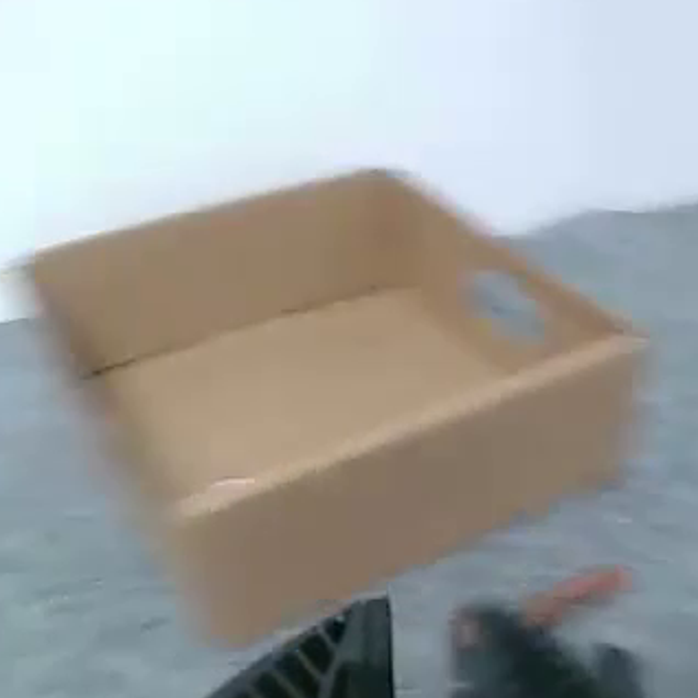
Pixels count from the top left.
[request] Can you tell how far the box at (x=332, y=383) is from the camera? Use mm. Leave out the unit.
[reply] 461
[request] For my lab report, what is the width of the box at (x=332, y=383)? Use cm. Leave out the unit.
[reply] 19.6
